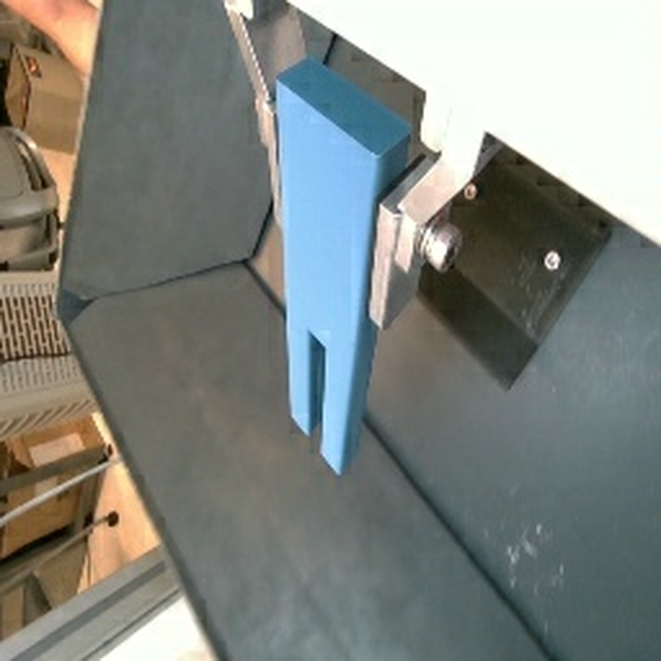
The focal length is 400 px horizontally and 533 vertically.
Assess if point (x=259, y=218) is at a larger distance from the camera than point (x=355, y=132). Return a boolean.
Answer:
True
Can you tell how far point (x=127, y=422) is from the camera? Use mm.
Answer:
439 mm
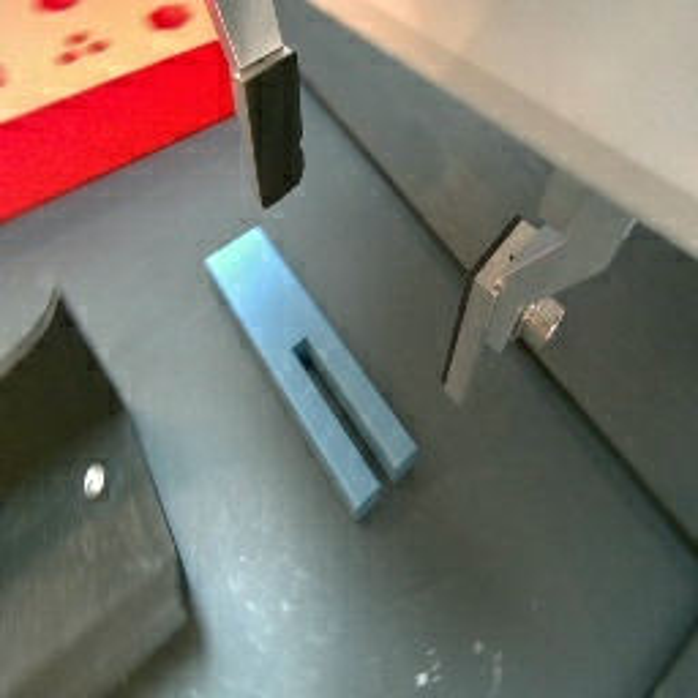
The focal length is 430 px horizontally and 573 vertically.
Assess if point (x=159, y=628) is at a larger distance from the camera than point (x=579, y=617). Return a boolean.
Answer:
False
Can you tell how far point (x=304, y=407) is from the camera? Use mm.
Answer:
219 mm
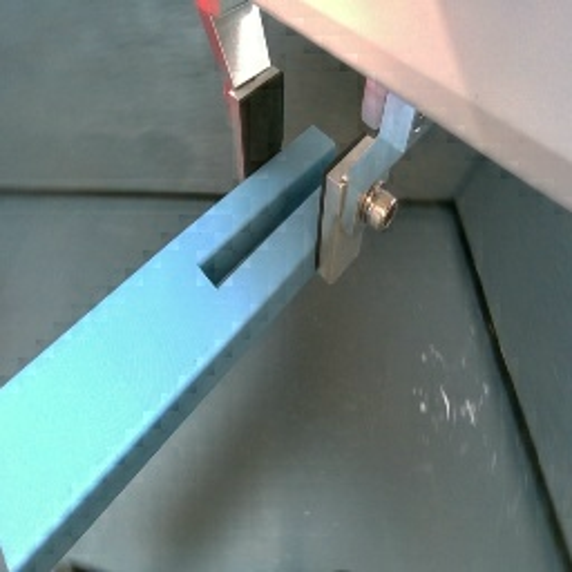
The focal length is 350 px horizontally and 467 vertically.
Assess if point (x=300, y=124) is at a larger distance from the camera than point (x=30, y=385). Return a boolean.
Answer:
True
Can you tell how far point (x=235, y=436) is from the camera? Use mm.
Answer:
210 mm
